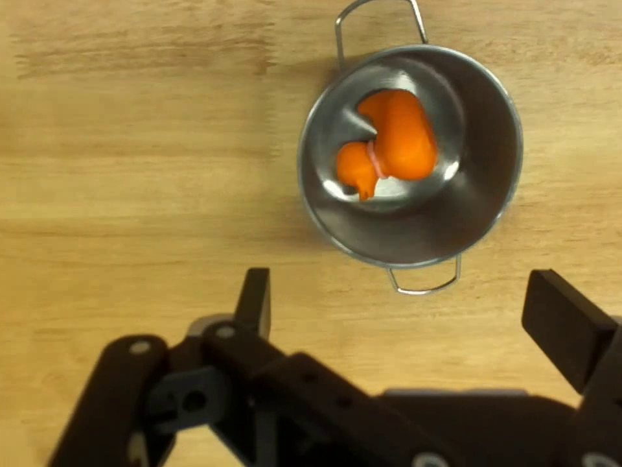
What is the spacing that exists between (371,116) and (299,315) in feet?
0.445

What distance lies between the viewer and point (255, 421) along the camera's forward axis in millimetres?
97

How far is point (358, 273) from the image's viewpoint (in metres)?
0.296

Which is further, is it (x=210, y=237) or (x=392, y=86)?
(x=210, y=237)

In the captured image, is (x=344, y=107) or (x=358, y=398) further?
(x=344, y=107)

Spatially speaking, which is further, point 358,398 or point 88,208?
point 88,208

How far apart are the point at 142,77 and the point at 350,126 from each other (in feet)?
0.369

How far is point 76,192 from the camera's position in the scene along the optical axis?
27.6 centimetres

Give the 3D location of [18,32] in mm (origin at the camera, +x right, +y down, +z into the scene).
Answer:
(-149, -103, 242)

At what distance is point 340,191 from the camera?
265mm

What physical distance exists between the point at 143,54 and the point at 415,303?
214mm

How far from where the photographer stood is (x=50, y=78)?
0.824 feet

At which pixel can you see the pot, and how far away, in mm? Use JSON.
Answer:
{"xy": [484, 149], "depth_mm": 234}

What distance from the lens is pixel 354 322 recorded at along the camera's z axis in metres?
0.310

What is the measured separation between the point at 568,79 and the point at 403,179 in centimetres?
10.4

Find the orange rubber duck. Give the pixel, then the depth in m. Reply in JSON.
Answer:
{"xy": [407, 139], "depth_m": 0.231}

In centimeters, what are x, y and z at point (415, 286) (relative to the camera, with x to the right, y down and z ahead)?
(6.6, 3.3, 29.9)

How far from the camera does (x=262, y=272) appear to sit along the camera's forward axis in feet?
0.494

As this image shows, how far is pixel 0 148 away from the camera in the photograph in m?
0.266
